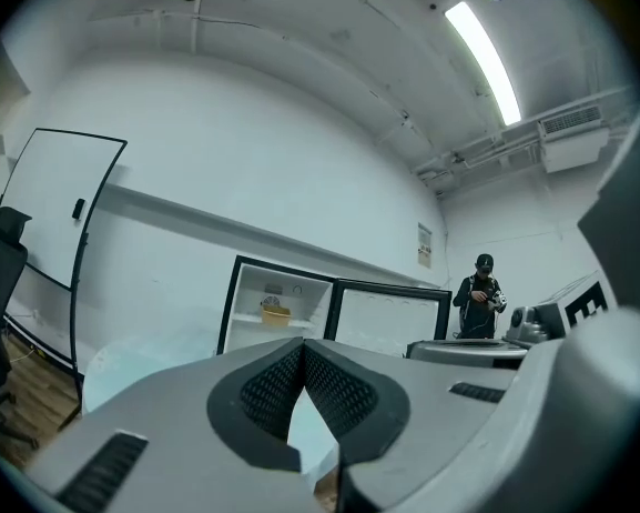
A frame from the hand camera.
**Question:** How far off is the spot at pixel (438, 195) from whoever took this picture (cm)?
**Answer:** 252.7cm.

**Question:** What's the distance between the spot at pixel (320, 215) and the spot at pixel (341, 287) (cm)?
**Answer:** 74.0cm.

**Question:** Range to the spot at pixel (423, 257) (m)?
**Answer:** 2.049m.

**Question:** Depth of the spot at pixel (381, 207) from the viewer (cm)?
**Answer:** 164.1cm.

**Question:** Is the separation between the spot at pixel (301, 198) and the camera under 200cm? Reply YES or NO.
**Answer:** YES.

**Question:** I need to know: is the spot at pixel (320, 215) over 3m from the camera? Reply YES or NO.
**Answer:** NO.

